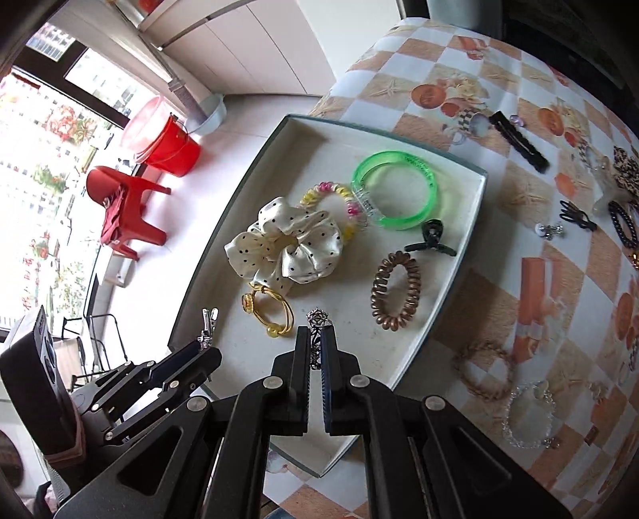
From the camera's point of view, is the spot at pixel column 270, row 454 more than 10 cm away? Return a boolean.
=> true
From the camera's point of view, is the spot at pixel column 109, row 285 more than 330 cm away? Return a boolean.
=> false
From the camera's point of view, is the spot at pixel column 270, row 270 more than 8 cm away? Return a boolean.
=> true
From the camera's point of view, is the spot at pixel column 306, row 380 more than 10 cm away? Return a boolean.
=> false
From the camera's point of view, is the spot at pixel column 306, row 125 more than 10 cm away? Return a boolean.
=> true
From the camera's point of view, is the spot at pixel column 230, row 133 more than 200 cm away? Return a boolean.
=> false
